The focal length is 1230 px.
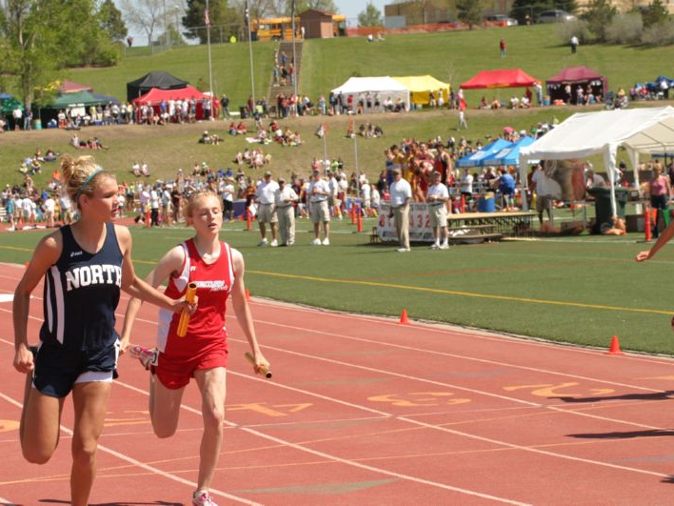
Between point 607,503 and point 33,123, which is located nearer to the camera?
point 607,503

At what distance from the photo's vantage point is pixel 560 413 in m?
10.2

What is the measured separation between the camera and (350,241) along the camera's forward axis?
3382 cm

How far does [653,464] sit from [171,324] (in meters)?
3.28

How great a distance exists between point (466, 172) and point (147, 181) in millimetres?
19374

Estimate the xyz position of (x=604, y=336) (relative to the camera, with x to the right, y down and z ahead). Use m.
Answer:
(3.14, 0.98, 14.51)

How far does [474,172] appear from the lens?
63.0 metres

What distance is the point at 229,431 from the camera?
387 inches

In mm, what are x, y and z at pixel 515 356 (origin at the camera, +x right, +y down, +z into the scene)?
(1956, 1137, 13519)

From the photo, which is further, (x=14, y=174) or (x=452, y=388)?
(x=14, y=174)

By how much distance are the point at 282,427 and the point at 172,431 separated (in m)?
2.72

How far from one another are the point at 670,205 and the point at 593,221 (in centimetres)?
920

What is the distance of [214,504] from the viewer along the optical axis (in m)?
6.96

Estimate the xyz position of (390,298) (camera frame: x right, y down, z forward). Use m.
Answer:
(0.86, 0.73, 19.67)

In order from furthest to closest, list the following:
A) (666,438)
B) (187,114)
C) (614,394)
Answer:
1. (187,114)
2. (614,394)
3. (666,438)

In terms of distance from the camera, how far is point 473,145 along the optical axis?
222 feet

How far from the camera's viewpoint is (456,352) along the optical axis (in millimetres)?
14029

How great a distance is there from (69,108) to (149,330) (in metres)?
61.0

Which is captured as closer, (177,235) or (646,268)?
(646,268)

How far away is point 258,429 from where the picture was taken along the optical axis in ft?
32.4

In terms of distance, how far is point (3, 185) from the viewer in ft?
202

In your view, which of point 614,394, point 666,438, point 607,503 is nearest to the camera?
point 607,503

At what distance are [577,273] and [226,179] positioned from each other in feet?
111
